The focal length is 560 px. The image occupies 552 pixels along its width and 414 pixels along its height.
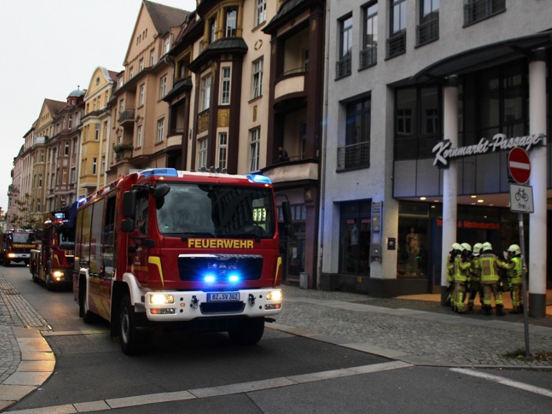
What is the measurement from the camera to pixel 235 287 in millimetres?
7982

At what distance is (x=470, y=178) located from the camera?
15919mm

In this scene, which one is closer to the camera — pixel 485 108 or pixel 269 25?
pixel 485 108

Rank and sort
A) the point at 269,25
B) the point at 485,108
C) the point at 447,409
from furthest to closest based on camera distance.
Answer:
the point at 269,25 > the point at 485,108 > the point at 447,409

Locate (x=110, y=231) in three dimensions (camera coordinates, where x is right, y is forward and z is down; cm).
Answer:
(-280, 938, 41)

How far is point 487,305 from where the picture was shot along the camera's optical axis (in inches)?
534

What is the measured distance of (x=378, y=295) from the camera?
17880 mm

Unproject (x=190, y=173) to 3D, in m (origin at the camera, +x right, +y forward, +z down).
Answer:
(-1.29, 8.32, -0.50)

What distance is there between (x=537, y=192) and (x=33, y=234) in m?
23.8

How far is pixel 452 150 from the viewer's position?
15.5 m

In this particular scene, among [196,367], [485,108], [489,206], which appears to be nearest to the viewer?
[196,367]

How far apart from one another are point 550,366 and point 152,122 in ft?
116

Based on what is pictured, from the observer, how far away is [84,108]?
63.8 meters

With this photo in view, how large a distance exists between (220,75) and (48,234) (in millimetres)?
12379

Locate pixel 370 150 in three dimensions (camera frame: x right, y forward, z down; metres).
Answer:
(3.21, 18.82, -1.90)

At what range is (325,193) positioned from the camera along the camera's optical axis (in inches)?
822

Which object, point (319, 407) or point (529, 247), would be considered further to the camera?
point (529, 247)

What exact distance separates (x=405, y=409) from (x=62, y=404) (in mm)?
3489

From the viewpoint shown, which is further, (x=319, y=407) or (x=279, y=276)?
(x=279, y=276)

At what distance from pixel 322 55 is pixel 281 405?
58.9 feet

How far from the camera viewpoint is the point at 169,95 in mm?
35272

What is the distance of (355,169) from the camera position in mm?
19507

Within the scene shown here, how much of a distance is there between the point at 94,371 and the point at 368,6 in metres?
16.6
